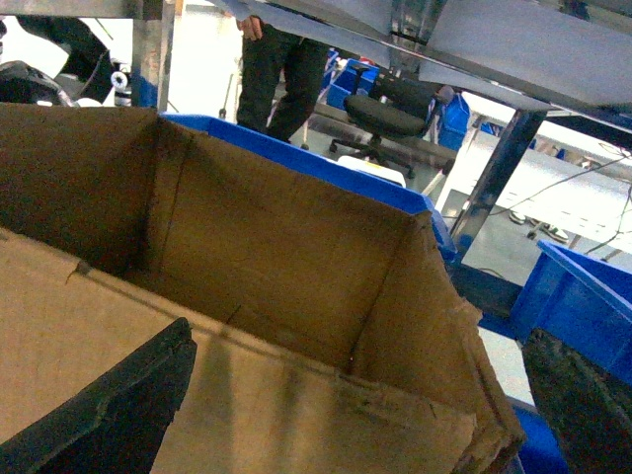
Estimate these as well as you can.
The TCP reaches the box at (281, 389) after a tool-frame translation of 2.3 centimeters left, 3.8 centimeters down and 1.4 centimeters forward.
